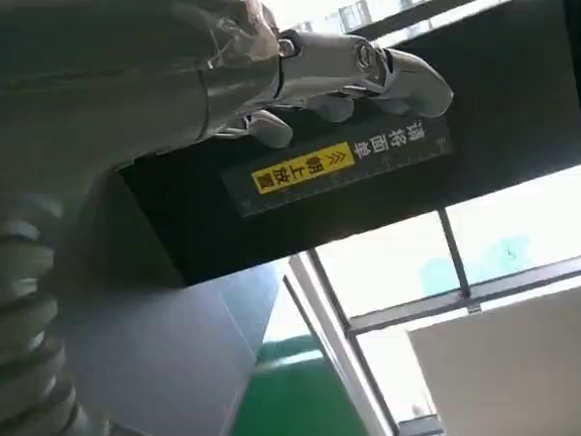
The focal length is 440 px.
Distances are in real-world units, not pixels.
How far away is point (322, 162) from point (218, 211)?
104 millimetres

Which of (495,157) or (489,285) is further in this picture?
(489,285)

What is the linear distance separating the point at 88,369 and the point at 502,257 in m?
2.355

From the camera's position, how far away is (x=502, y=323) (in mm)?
2236

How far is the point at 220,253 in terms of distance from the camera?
1.357 ft

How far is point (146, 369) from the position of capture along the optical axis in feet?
1.153

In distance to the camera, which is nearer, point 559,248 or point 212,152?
point 212,152

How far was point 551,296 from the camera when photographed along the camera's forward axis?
2166 mm

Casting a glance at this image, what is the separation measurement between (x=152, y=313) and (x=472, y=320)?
222.0 cm

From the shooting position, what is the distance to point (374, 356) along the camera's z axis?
7.865ft

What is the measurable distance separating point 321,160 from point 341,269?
82.85 inches

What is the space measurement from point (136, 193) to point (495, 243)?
2.220m

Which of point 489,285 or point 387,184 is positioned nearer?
point 387,184

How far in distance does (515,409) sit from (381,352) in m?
0.887

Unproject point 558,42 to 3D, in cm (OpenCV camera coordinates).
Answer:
(19.7, -12.9, 30.2)

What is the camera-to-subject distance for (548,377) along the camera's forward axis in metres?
2.303

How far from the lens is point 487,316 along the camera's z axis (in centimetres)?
223.6

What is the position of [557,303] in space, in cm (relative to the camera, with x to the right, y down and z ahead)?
(142.4, 45.6, 217.1)

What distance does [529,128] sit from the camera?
12.89 inches

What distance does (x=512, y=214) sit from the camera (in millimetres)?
2166

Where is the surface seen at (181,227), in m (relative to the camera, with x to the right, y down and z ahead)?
(-0.098, 0.009, 0.410)
